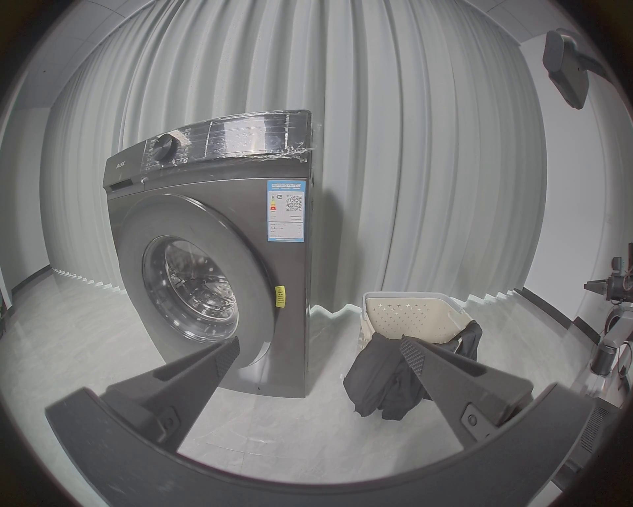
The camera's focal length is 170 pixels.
**Question:** I'm wondering whether the blue-and-white label @ 286,212 is less wide than 130 mm.
**Answer:** yes

**Question:** Sanity check: how long is the blue-and-white label @ 286,212 really? Roughly is fine.
**Answer:** roughly 112 mm

**Question:** Compute the depth of the blue-and-white label @ 286,212 in camera coordinates. Roughly is fine.
**Answer:** roughly 299 mm

